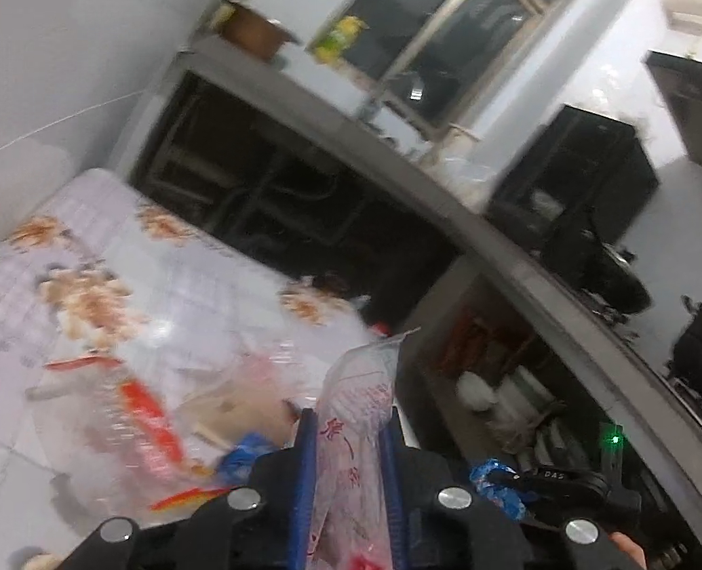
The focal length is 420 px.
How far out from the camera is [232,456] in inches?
11.83

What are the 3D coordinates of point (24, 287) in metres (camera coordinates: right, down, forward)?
(-0.306, -0.005, 0.303)

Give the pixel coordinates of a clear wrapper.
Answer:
(359, 404)

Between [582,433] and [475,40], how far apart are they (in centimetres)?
173.9

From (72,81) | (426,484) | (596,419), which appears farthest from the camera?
(596,419)

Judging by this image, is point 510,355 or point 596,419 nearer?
point 596,419

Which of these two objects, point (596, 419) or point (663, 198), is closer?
point (596, 419)

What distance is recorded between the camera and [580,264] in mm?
1054

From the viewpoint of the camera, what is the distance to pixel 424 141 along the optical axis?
176.1 cm

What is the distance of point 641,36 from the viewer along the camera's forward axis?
4.264 feet

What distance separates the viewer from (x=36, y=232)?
36.8 centimetres

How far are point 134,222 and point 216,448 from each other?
0.383m

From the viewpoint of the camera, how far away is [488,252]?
1.095 meters

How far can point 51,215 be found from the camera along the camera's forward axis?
1.342 feet

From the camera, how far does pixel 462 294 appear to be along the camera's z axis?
1191 mm

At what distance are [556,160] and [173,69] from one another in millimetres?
1309

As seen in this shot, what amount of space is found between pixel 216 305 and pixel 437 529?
19.89 inches

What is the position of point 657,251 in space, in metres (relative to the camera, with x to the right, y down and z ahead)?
(1.087, -0.146, 1.188)
